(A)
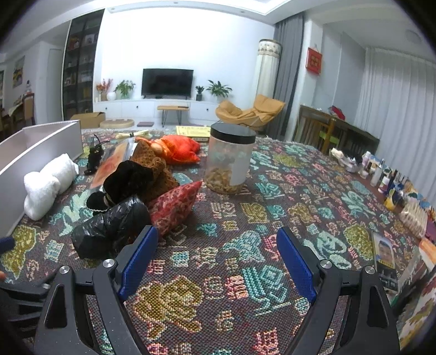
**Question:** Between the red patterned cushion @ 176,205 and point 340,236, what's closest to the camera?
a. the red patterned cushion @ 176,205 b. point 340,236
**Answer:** a

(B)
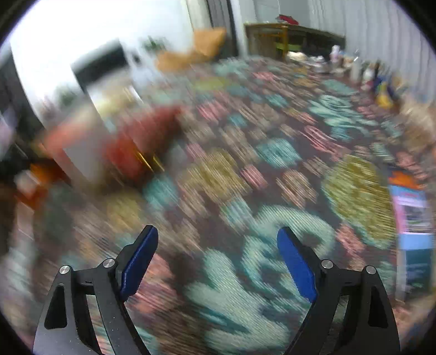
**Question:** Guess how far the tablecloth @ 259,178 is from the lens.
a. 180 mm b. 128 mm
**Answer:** a

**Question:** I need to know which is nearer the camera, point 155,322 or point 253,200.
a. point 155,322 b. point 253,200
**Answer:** a

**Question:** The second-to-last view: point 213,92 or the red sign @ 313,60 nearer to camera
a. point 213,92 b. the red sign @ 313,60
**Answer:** b

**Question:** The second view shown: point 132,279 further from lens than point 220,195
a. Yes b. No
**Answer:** b

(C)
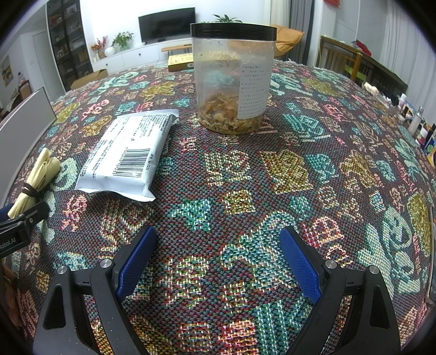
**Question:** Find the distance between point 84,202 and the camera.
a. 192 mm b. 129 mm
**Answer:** b

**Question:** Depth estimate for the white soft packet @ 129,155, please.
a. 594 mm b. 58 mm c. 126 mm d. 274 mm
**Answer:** c

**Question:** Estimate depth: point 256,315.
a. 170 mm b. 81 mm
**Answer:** b

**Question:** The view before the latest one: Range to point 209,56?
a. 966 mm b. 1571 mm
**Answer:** b

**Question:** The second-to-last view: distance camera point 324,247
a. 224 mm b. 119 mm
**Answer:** b

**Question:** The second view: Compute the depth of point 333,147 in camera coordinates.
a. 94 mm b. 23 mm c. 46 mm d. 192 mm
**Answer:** d

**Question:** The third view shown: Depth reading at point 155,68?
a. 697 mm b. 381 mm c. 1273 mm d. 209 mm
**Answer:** b

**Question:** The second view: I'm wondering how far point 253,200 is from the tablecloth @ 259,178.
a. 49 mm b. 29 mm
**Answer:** b

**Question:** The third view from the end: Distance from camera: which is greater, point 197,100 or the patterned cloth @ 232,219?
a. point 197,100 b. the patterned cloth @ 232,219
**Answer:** a

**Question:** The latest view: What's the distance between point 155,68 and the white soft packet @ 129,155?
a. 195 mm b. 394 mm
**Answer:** b

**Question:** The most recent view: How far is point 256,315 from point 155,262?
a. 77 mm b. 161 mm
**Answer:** a

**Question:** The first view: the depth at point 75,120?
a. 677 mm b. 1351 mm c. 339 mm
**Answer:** c

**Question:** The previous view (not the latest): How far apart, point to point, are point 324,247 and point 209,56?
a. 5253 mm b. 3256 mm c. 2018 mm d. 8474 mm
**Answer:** c

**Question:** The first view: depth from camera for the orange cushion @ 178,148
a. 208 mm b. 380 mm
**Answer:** b

